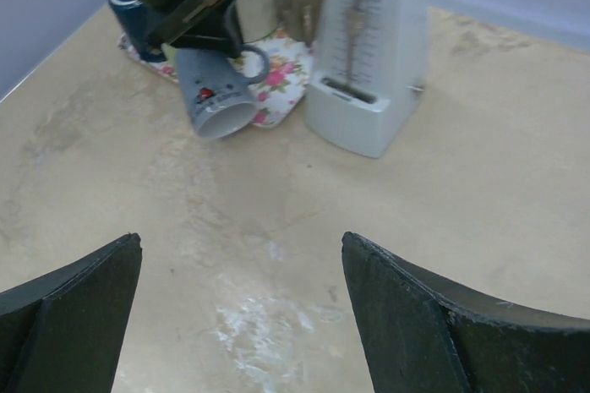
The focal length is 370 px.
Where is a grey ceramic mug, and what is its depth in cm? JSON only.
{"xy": [219, 99], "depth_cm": 33.8}
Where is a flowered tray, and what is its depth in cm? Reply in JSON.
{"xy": [279, 92], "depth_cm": 43.6}
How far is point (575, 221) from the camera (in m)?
0.31
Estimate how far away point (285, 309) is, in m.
0.33
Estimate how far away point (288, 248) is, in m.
0.36
